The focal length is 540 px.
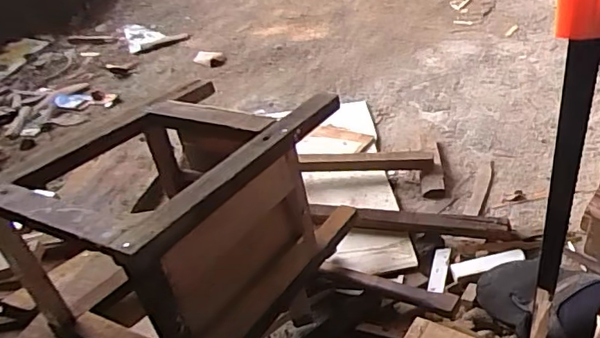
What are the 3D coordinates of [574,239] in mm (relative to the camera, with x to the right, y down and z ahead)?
(424, 111, 766)

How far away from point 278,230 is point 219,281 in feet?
0.325

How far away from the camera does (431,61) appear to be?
4.341 ft

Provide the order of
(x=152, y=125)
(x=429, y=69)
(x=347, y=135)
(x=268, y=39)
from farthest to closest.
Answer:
(x=268, y=39) > (x=429, y=69) > (x=347, y=135) > (x=152, y=125)

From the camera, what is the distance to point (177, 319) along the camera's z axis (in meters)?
0.569

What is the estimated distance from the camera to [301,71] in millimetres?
1441

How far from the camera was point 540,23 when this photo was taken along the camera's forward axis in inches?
53.67

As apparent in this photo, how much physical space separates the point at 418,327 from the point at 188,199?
261 millimetres

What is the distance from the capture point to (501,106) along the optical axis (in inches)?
43.99

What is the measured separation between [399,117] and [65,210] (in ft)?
2.454

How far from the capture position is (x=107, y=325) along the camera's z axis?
2.340ft

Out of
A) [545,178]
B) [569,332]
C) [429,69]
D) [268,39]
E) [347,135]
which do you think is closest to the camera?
[569,332]

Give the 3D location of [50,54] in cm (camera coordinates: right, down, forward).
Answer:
(-69.8, -33.5, 180.6)

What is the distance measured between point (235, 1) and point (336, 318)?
4.792ft

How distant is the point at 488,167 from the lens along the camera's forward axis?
948 millimetres

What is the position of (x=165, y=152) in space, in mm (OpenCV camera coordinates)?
(-172, -23, 797)

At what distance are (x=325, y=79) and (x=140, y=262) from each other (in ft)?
3.044

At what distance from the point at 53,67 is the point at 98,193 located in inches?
30.73

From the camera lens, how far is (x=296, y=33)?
164.2 centimetres

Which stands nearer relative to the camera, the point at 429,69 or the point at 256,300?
the point at 256,300

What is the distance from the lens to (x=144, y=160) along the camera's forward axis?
1.201 metres

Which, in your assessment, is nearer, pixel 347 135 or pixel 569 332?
pixel 569 332
